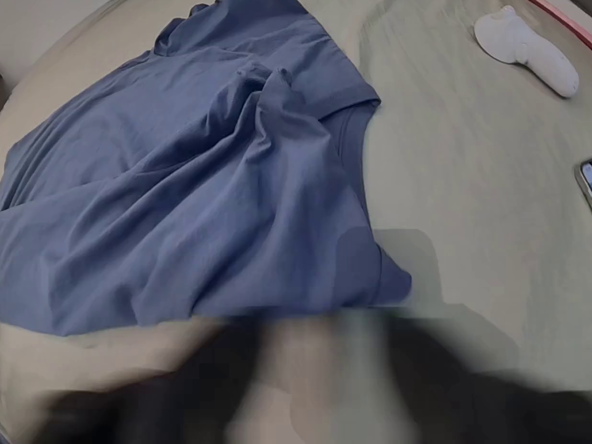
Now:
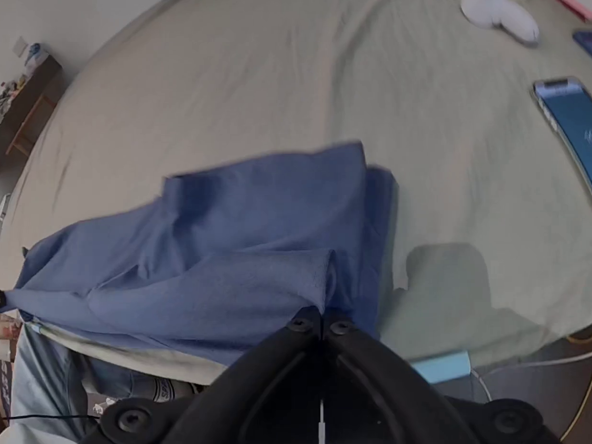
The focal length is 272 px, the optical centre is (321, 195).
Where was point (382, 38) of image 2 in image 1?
[380, 73]
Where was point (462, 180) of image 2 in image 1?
[512, 328]
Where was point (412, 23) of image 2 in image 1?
[418, 52]
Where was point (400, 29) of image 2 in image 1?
[403, 61]
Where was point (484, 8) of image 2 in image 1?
[506, 40]
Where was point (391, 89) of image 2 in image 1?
[407, 169]
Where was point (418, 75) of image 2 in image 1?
[442, 144]
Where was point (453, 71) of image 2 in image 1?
[486, 139]
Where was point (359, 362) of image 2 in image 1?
on the gripper
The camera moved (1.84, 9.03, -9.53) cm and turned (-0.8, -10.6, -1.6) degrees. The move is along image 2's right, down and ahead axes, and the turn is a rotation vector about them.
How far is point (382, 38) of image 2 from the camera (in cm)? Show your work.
Same point in image 1: (380, 73)
Lens distortion: too large to triangulate
Depth ≈ 30.6 cm
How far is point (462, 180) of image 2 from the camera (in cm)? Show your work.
Same point in image 1: (512, 328)
Lens distortion: too large to triangulate
Depth ≈ 19.4 cm
